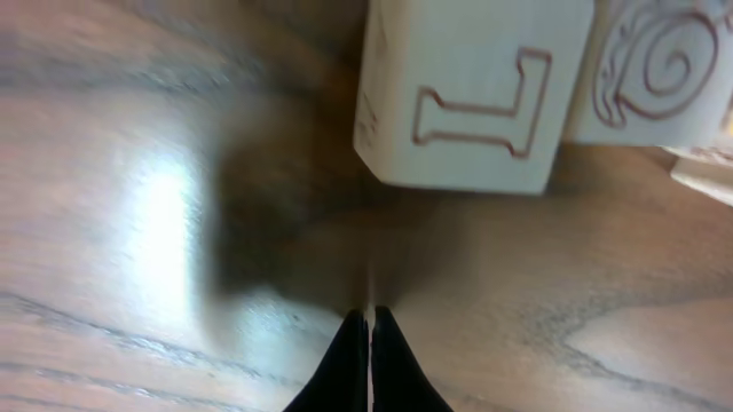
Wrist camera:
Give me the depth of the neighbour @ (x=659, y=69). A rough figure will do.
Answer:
~0.06 m.
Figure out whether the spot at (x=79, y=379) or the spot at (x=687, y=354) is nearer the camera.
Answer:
The spot at (x=79, y=379).
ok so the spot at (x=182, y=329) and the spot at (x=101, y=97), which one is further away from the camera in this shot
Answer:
The spot at (x=182, y=329).
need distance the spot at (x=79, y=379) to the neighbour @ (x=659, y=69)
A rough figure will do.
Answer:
~0.14 m.
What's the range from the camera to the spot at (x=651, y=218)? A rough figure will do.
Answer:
~0.11 m.
